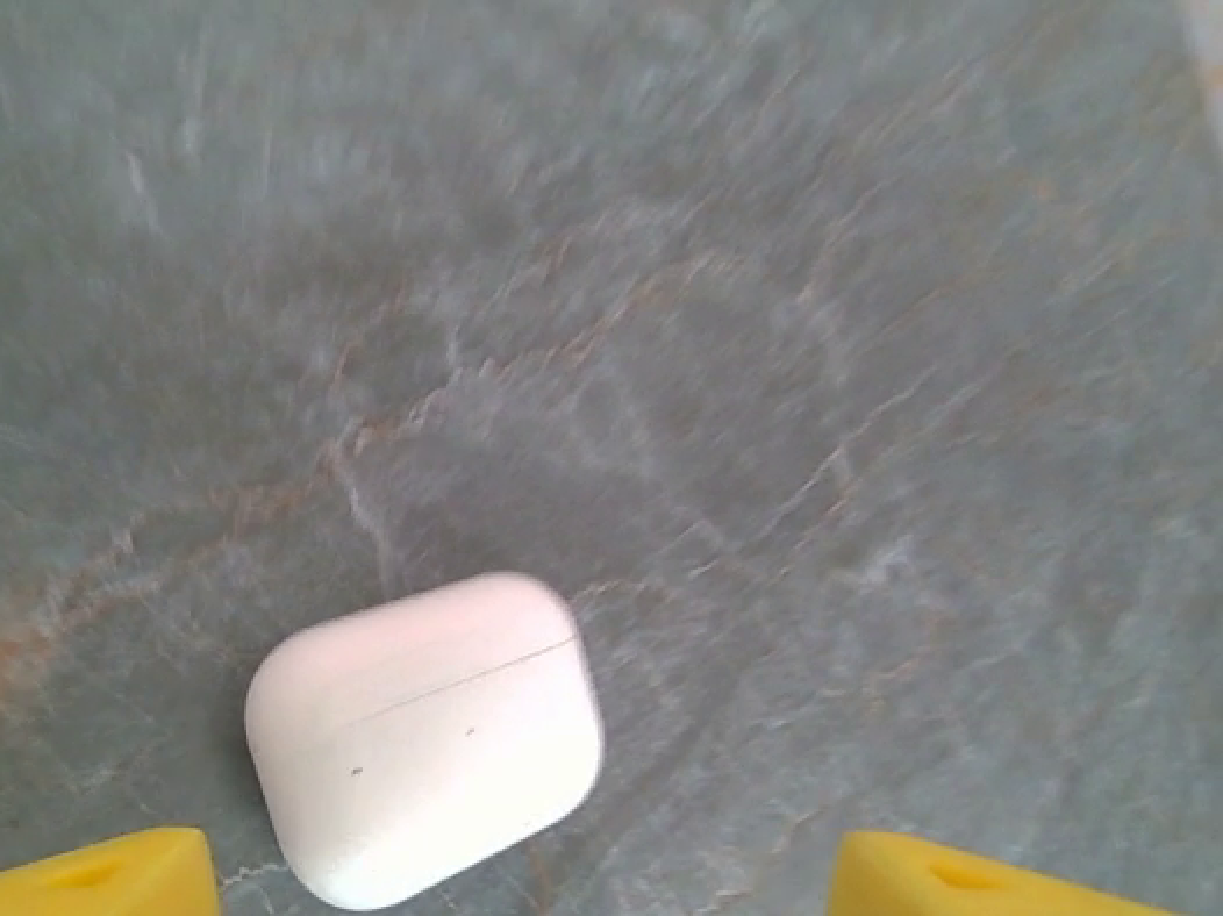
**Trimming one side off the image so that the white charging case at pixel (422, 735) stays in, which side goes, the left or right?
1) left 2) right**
2

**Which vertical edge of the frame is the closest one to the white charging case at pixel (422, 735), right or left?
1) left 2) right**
1

